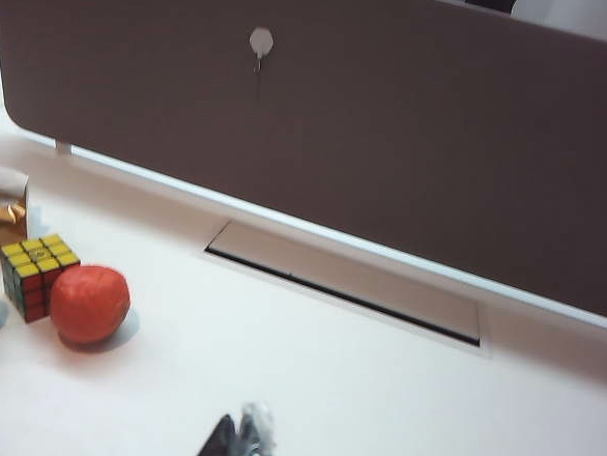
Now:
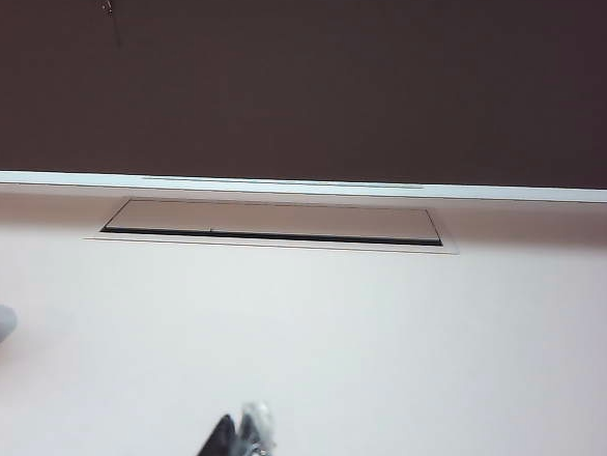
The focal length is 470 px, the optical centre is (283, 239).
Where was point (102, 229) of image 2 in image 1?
[205, 248]
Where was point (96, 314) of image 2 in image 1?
[194, 334]
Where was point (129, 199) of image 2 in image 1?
[229, 221]
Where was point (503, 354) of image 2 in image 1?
out of view
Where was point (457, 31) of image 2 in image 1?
[548, 167]
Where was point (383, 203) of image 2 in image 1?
[440, 284]
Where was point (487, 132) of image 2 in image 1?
[550, 253]
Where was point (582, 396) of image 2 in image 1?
out of view
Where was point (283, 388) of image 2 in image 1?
[320, 444]
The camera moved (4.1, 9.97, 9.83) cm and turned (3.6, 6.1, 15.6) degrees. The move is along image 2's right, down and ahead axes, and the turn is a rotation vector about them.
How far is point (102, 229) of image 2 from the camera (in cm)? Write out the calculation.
Same point in image 1: (205, 248)
Lens distortion: small
Without the rotation = (205, 248) rotated by (-3.6, -6.1, -15.6) degrees = (162, 306)
Disparity in y = 306 - 229 = 77 px
Pixels from centre = 306 - 239 = 67 px
Depth = (focal length * move down - pixels from centre * move ahead) / disparity = (470 * 9.97 - 67 * 9.83) / 77 = (4685.9 - 658.61) / 77 = 4027.29 / 77 = 52.3 cm
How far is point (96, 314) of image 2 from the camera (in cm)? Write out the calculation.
Same point in image 1: (194, 334)
Lens distortion: small
Without the rotation = (194, 334) rotated by (-3.6, -6.1, -15.6) degrees = (174, 396)
Disparity in y = 396 - 314 = 82 px
Pixels from centre = 396 - 239 = 157 px
Depth = (focal length * move down - pixels from centre * move ahead) / disparity = (470 * 9.97 - 157 * 9.83) / 82 = (4685.9 - 1543.31) / 82 = 3142.59 / 82 = 38.3 cm
